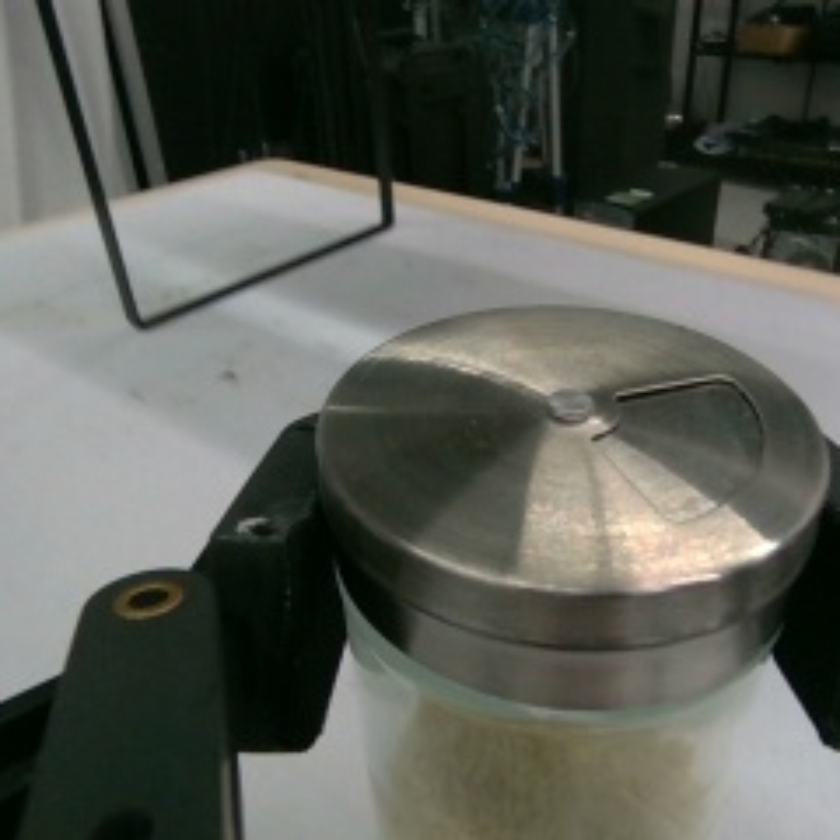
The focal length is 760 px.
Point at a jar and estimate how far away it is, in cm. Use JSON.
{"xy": [572, 463], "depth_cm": 7.3}
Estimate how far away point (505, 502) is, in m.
0.070
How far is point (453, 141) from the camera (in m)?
2.098
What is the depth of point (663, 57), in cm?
234.3
